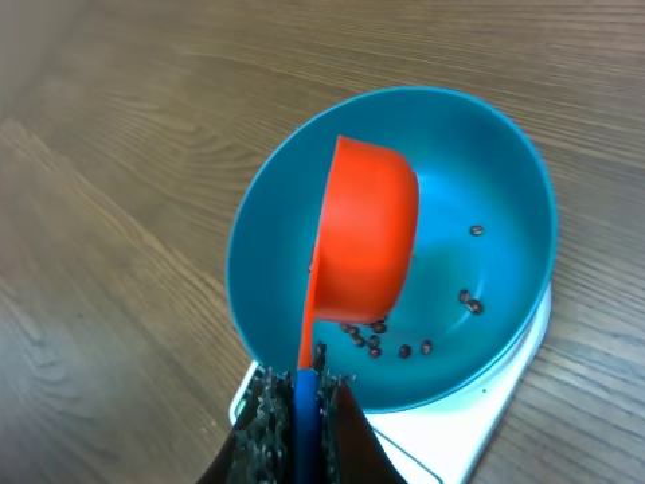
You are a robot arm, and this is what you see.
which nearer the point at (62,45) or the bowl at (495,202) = The bowl at (495,202).
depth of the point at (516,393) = 0.250 m.
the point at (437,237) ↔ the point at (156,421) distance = 0.273 m.
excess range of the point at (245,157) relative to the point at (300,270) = 0.141 m.
